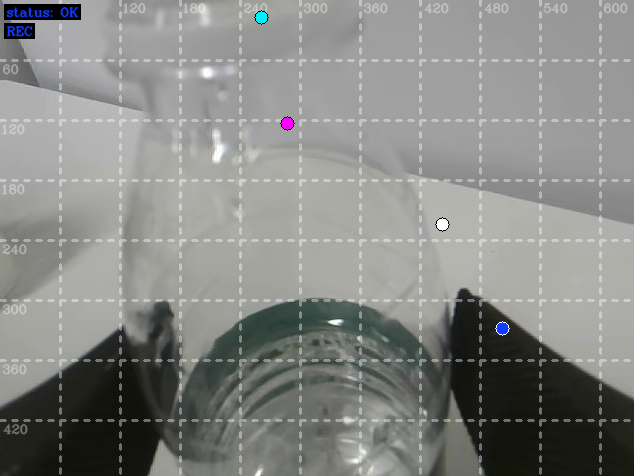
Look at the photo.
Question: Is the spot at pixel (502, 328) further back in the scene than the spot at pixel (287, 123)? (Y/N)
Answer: N

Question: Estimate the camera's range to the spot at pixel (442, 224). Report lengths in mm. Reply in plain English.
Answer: The z-distance from the camera to the spot at pixel (442, 224) is 281 millimeters.

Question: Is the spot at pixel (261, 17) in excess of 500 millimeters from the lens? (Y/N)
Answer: N

